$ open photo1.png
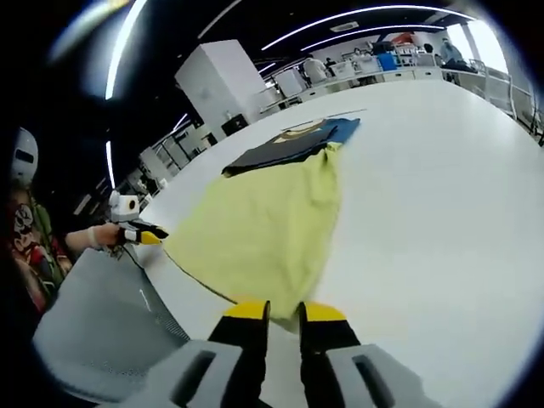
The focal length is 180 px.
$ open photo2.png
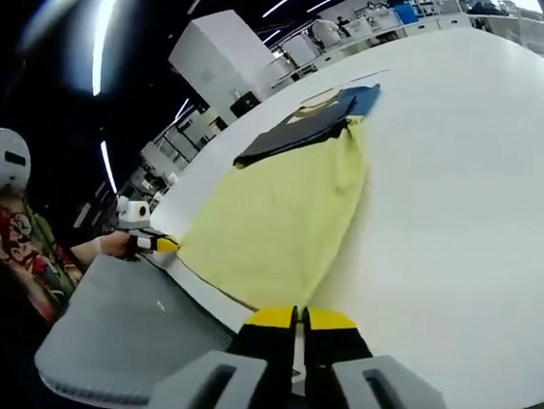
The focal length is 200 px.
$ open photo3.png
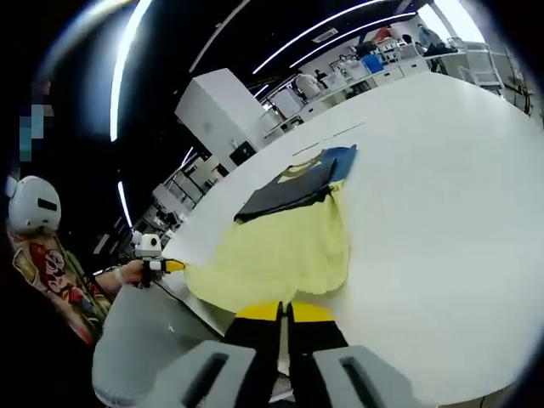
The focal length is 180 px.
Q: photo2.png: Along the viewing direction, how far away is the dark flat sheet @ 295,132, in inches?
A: 14.6
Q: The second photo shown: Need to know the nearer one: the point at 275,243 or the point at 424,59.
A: point at 275,243
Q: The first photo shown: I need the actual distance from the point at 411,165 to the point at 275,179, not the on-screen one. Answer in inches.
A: 8.2
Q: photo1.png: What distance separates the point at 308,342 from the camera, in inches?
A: 2.5
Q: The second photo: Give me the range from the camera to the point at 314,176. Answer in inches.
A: 9.1
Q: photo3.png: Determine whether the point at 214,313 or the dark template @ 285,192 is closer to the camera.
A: point at 214,313
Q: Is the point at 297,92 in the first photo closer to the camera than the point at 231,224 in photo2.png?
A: No.
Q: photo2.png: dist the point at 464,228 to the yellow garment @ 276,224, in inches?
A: 6.9
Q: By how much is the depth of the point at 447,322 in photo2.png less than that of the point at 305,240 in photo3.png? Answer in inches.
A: 7.1
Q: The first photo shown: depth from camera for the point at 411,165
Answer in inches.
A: 6.5
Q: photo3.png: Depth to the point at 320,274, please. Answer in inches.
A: 7.3
